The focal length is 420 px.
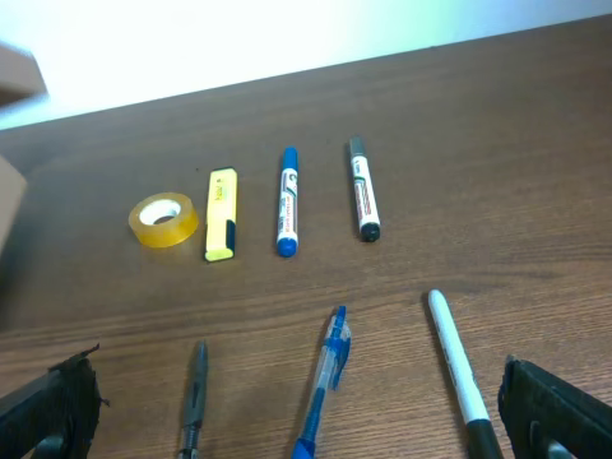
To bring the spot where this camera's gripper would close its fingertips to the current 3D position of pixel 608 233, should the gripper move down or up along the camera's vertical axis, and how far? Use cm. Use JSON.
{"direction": "up", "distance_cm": 3.1}

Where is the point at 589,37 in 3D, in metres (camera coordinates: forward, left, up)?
(0.543, -0.375, 0.254)

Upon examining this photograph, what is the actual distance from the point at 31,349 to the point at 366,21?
1.749 ft

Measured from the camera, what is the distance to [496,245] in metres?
0.304

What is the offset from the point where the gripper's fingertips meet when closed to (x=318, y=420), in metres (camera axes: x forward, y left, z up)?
(0.128, -0.008, -0.068)

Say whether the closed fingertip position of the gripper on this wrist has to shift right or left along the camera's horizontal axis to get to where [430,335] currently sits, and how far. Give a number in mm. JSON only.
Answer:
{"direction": "right", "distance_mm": 78}

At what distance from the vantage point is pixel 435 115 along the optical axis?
17.70 inches

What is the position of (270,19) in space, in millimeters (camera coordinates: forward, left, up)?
(541, 46, 276)

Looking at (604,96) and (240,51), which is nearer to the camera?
(604,96)

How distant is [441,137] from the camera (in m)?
0.417

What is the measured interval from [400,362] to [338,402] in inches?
1.74

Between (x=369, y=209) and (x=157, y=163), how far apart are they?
254mm

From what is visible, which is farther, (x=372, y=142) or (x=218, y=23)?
(x=218, y=23)

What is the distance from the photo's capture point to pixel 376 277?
0.972ft

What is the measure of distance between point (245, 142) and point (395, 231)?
21.6cm

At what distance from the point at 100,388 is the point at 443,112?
41.0 centimetres

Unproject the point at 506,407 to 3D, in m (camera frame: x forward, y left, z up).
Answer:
(0.093, -0.045, -0.040)

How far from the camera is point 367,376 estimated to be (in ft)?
0.797

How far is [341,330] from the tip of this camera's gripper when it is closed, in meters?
0.169

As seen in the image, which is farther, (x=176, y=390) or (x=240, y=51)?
(x=240, y=51)

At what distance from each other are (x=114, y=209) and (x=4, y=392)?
185mm

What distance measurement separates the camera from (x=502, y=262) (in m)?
0.291

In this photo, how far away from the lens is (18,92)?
0.302 metres

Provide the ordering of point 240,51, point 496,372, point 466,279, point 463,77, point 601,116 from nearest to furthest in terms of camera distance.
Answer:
point 496,372 → point 466,279 → point 601,116 → point 463,77 → point 240,51

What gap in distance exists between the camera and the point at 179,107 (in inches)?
21.81

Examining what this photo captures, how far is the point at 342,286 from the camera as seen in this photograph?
295mm

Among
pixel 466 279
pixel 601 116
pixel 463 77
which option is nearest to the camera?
pixel 466 279
